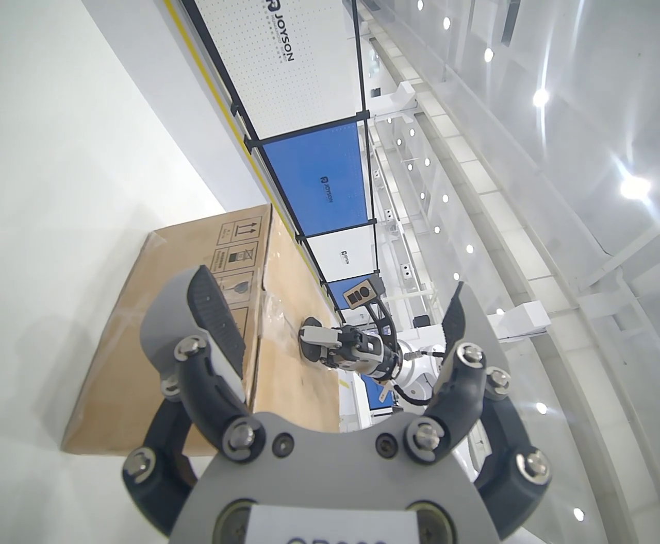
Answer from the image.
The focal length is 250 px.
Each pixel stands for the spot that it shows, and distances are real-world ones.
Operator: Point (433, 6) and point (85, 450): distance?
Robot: 1204 centimeters
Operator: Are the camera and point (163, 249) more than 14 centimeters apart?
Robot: yes
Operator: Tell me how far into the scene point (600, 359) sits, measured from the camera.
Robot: 472 centimeters
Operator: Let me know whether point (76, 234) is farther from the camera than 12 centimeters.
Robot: yes
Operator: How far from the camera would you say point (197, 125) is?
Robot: 153 centimeters
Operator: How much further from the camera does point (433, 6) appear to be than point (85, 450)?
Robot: 726 centimeters
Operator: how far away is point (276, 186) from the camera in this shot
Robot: 278 centimeters
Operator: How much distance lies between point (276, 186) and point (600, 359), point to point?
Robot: 713 centimeters
